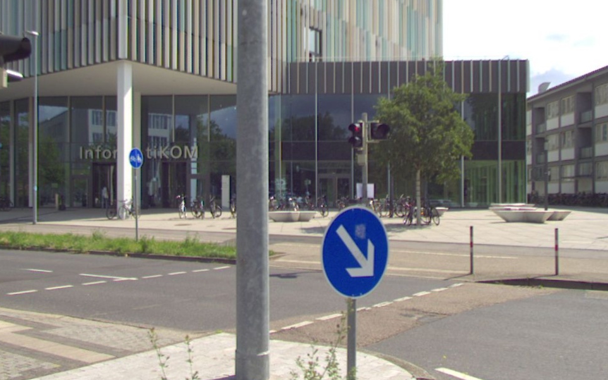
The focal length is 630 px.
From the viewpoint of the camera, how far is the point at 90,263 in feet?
51.9

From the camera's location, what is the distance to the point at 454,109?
2520 centimetres

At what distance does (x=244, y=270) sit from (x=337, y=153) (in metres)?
30.3

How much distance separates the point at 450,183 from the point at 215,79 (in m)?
18.3

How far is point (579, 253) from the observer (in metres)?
16.8

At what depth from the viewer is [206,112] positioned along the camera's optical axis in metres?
48.5

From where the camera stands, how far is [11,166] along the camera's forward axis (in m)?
44.9

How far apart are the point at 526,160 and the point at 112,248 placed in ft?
111

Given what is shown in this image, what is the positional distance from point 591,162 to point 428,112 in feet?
132

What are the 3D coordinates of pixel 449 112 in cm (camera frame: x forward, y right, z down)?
(2417, 540, -285)

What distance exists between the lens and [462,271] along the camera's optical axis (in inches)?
544

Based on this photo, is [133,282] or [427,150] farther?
[427,150]

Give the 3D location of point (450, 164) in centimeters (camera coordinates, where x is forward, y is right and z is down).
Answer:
(2518, 569, -96)

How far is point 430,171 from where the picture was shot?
25.3m

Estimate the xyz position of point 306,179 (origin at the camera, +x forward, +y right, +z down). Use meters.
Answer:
(44.09, 0.12, -0.74)

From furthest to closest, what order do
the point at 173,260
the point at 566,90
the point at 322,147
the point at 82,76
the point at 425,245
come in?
the point at 566,90, the point at 322,147, the point at 82,76, the point at 425,245, the point at 173,260

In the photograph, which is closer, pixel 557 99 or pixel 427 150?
pixel 427 150

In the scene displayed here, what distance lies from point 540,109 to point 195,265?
62.0 metres

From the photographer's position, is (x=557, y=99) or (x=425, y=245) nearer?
(x=425, y=245)

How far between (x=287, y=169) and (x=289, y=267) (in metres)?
29.3

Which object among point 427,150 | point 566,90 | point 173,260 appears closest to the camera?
point 173,260

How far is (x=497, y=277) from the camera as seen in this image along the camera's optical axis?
511 inches

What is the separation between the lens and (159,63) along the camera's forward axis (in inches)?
1334
